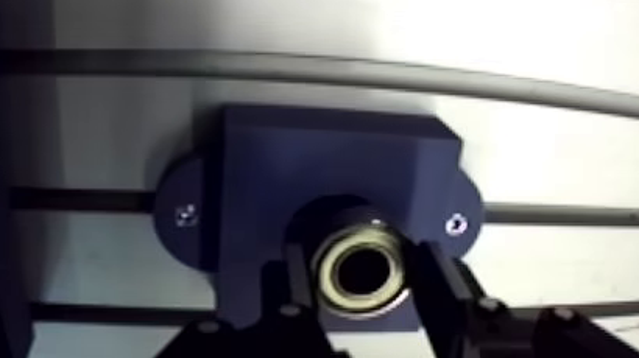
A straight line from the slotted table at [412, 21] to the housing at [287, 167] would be 65 mm long.
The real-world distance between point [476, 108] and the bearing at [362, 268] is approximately 73 mm.
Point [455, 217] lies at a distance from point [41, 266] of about 155 mm.
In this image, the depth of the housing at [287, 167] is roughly 178 mm.
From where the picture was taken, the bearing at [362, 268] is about 182 mm away.
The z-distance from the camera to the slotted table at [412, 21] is 191 mm.
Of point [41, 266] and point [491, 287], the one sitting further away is point [491, 287].
